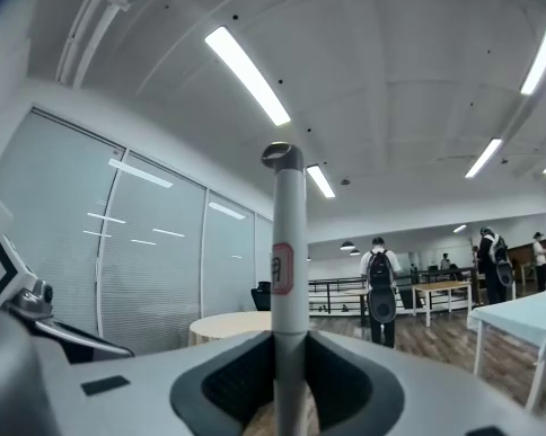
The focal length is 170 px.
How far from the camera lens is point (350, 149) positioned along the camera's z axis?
127.08 inches

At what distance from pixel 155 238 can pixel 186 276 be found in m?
0.539

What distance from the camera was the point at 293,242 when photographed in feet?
0.328

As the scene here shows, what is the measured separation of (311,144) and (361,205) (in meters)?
2.110

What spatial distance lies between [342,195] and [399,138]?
2070 mm

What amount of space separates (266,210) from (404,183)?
353.5cm

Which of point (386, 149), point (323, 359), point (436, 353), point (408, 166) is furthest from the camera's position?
point (408, 166)

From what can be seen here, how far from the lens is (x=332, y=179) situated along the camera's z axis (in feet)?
13.577

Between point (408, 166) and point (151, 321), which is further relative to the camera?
point (408, 166)

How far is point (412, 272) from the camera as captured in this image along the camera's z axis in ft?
12.020

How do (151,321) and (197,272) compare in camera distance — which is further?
(197,272)

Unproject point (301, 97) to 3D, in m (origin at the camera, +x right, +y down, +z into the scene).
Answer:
(0.384, -1.837, 2.352)

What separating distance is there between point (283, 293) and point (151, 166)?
2.134m

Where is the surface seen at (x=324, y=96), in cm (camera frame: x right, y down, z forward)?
(71.0, -185.8, 228.4)

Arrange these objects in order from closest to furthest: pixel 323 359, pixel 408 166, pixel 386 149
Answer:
pixel 323 359 → pixel 386 149 → pixel 408 166

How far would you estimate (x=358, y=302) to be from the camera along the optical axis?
3690 millimetres

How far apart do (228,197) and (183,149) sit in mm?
925

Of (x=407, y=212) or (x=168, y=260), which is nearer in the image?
(x=168, y=260)

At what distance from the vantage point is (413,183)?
351.9 centimetres

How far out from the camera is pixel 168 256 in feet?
5.390

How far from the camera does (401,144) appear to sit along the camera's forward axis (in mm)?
2827

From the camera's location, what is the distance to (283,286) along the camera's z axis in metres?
0.092

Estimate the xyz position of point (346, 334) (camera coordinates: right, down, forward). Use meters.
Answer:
(1.330, 2.107, 2.478)
